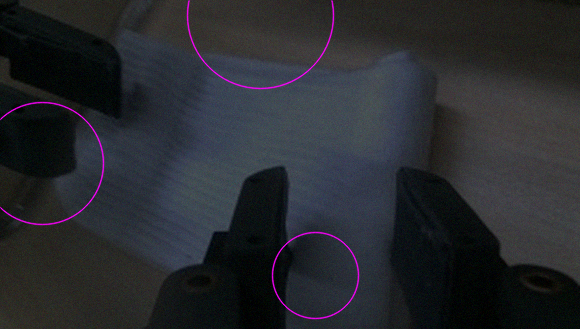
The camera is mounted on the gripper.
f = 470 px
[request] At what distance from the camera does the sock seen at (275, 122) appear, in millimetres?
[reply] 159
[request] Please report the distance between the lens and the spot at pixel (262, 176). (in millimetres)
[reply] 97
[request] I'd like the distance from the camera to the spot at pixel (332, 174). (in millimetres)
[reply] 122
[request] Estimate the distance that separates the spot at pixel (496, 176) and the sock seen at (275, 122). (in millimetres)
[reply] 72
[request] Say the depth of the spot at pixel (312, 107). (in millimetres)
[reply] 148
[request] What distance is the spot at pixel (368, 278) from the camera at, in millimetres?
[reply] 97
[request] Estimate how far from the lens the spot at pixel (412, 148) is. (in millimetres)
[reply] 108
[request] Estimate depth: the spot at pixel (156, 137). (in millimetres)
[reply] 181
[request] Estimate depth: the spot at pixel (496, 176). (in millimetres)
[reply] 122
